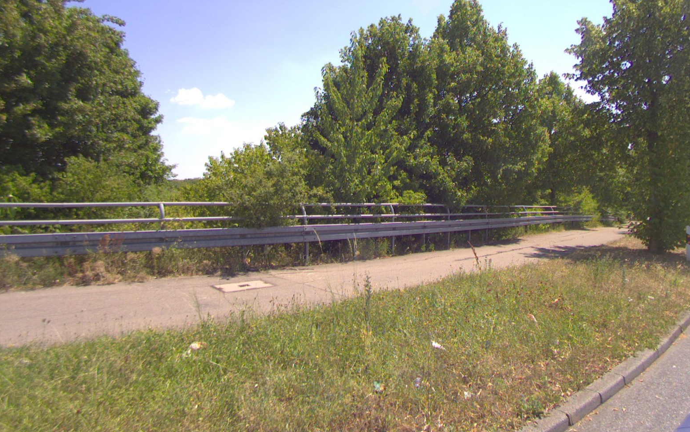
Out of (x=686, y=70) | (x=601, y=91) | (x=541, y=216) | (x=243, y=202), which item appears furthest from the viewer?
(x=541, y=216)

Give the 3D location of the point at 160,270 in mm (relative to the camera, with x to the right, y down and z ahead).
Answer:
(-2910, 817, 7048)

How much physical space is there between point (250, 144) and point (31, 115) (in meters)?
4.29

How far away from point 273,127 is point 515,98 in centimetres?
906

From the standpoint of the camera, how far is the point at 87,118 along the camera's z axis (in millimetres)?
8437

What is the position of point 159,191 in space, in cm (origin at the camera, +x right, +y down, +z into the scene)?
(-499, -64, 1189)

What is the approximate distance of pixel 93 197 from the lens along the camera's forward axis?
7676 millimetres

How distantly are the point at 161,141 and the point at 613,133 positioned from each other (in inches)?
514

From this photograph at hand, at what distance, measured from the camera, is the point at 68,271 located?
255 inches

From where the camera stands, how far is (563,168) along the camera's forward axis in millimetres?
22988

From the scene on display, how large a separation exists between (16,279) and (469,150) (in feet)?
43.1

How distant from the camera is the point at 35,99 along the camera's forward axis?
8196 millimetres

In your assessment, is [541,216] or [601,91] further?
[541,216]

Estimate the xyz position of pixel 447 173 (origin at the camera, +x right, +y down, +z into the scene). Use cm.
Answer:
(284, -113, 1205)

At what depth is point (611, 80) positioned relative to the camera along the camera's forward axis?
11.7 metres

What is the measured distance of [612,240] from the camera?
15118 millimetres

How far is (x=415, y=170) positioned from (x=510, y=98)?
202 inches

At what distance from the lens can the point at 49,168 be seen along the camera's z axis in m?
8.62

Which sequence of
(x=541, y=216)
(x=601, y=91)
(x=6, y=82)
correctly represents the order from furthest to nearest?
1. (x=541, y=216)
2. (x=601, y=91)
3. (x=6, y=82)

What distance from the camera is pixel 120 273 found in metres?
6.79

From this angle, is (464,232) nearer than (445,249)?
No

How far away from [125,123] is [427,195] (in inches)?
337

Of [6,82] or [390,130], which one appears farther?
[390,130]
